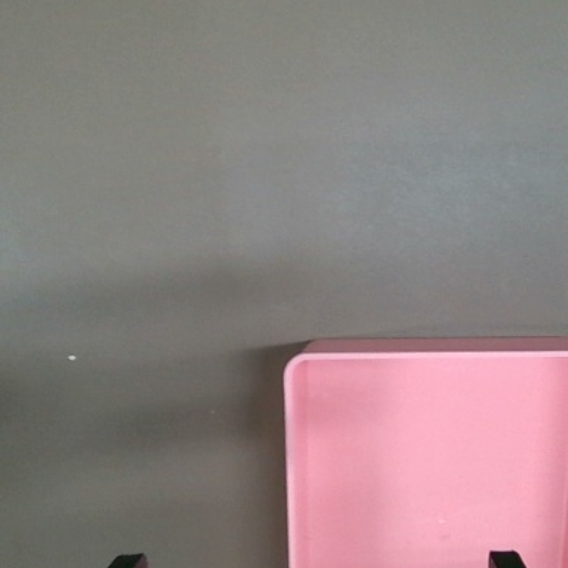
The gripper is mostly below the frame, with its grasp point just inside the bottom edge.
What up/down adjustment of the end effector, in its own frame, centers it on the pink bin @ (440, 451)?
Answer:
5.6 centimetres down
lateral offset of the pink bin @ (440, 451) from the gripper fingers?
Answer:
8.2 centimetres right
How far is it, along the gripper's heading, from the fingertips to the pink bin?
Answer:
roughly 30.1 centimetres
